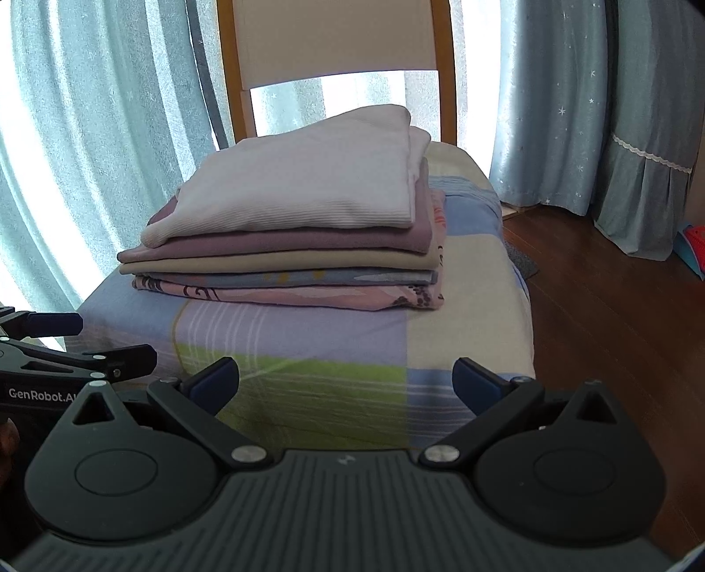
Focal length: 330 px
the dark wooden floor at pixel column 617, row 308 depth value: 56.3 cm
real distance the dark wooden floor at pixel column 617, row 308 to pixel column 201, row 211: 79.1 cm
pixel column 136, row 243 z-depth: 53.4 cm
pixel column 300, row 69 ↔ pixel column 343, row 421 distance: 42.8 cm
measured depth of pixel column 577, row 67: 56.8 cm
